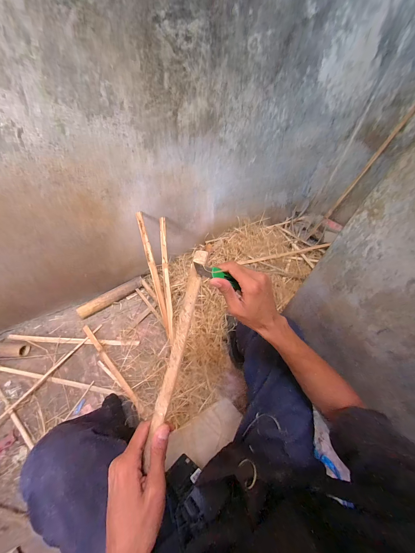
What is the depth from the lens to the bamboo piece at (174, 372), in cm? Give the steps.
Edge pixels: (203, 250), (144, 469)
Actual size parallel to the image plane ~ 33.7 cm
Apparent size = sqrt((203 - 144)**2 + (469 - 250)**2) = 227 px
Focal length ~ 220 px
Depth = focal length * actual size / apparent size = 220 * 33.7 / 227 = 32.7 cm
